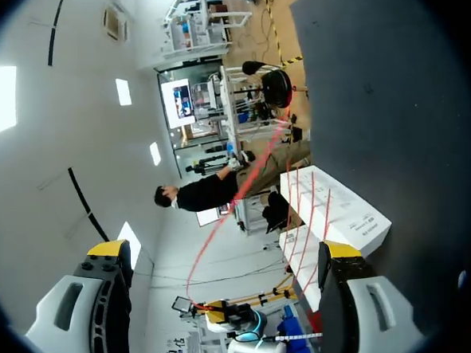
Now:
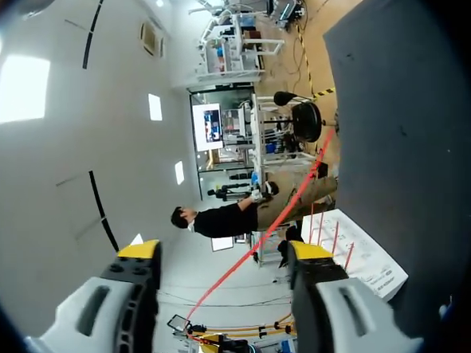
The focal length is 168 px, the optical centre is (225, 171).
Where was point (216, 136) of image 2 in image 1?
[187, 111]
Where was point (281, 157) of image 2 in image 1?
[254, 125]
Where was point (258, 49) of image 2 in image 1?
[225, 22]
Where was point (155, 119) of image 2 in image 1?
[125, 104]
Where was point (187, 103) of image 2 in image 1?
[155, 82]
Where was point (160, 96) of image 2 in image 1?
[127, 80]
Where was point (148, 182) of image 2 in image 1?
[126, 167]
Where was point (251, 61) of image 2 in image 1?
[218, 35]
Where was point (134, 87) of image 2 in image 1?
[101, 75]
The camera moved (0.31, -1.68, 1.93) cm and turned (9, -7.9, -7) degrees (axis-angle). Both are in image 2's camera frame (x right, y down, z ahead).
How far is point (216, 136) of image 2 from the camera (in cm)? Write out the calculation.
Same point in image 1: (187, 111)
Lens distortion: small
Corrected for the turn = (187, 111) rotated by (-9, 7.9, 7) degrees = (217, 138)
Parallax in y = 138 - 136 = 2 px, too small to triangulate
Estimated depth ≈ 218.0 cm
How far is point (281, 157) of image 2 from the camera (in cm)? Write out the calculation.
Same point in image 1: (254, 125)
Lens distortion: small
Corrected for the turn = (254, 125) rotated by (-9, 7.9, 7) degrees = (281, 157)
Parallax in x = 281 - 281 = 0 px, too small to triangulate
Estimated depth ≈ 233.4 cm
